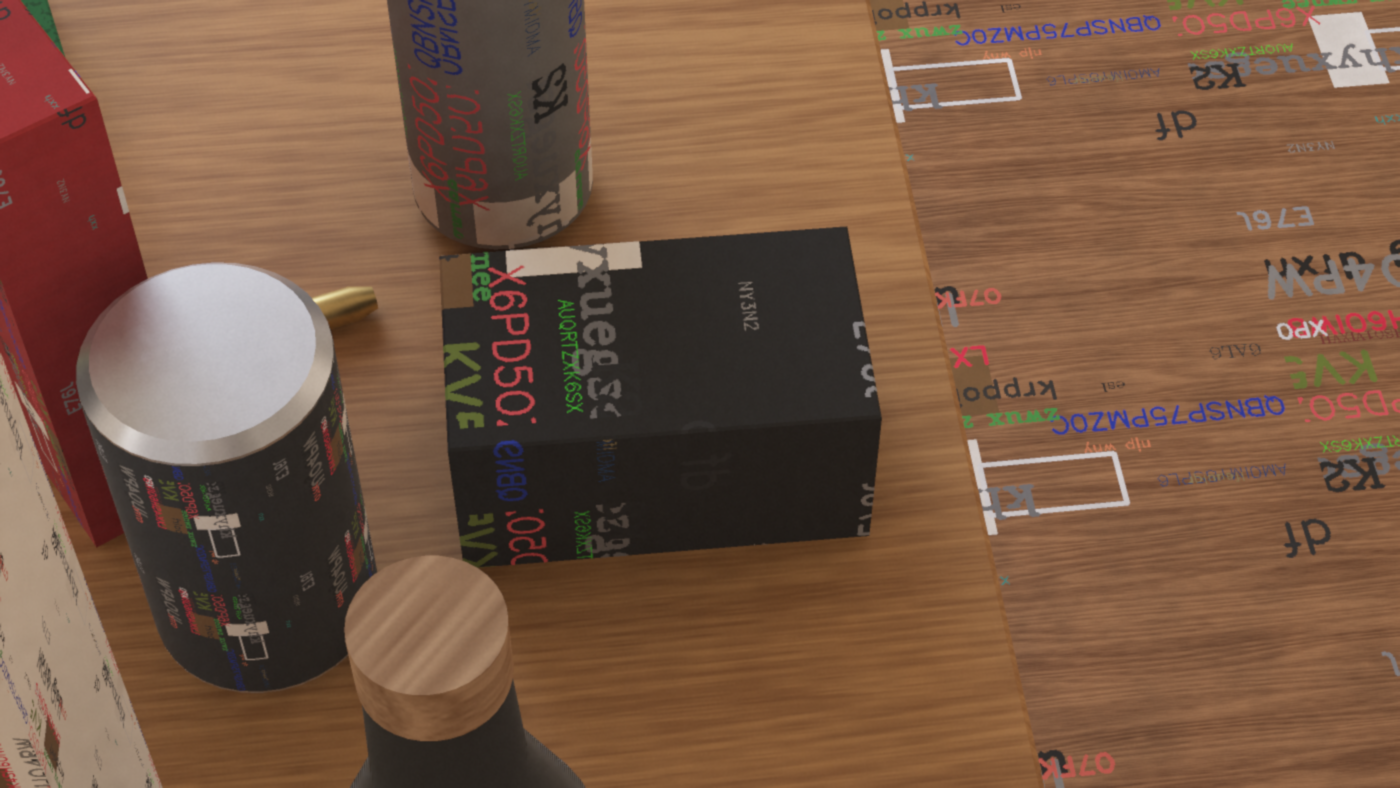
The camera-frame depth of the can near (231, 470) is 60.5 centimetres.
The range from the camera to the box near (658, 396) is 68.4 centimetres.
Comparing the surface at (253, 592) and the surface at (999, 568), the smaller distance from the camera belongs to the surface at (253, 592).
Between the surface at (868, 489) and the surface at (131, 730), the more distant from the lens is the surface at (868, 489).
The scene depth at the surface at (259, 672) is 68.2 centimetres.
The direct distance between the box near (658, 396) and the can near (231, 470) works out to 13.4 centimetres.
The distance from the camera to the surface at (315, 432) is 61.9 centimetres.
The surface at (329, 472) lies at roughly 63.6 centimetres from the camera.
